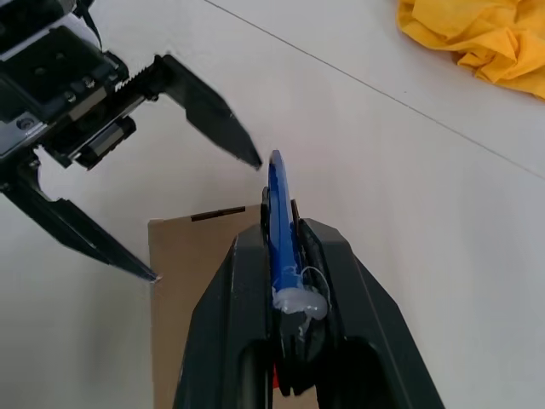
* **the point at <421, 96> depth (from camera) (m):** 0.338
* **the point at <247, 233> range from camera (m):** 0.084
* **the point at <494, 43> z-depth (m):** 0.322
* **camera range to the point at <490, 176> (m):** 0.296
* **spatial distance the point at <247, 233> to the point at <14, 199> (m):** 0.110
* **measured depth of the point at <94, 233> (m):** 0.137
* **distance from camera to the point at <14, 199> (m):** 0.134
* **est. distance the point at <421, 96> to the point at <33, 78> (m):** 0.330
